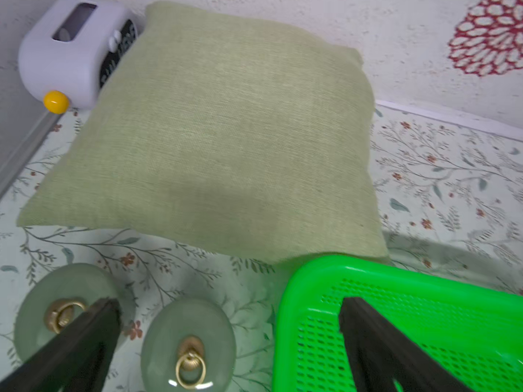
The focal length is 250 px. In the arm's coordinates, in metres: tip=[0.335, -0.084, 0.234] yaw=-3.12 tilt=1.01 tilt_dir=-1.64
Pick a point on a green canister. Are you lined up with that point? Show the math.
Green canister: pixel (188, 345)
Going straight down, the gripper lands at: (217, 319)
Gap right in the image ≈ -0.023 m
Gap up in the image ≈ -0.017 m
Image right, in the arm's axes = (cos(yaw), sin(yaw)) = (cos(-3.12), sin(-3.12)) = (-1.000, -0.022)
Image up, in the arm's axes = (-sin(yaw), cos(yaw)) = (0.022, -1.000)
Move = gap right * image right + gap up * image up = -0.023 * (-1.000, -0.022) + (-0.017) * (0.022, -1.000) = (0.023, 0.018) m
Goal = tip + move = (0.335, -0.084) + (0.023, 0.018) = (0.358, -0.066) m
Distance to move = sqrt(0.023^2 + 0.018^2) = 0.029 m
Lined up (within 0.02 m)? 0.029 >= 0.02, so no
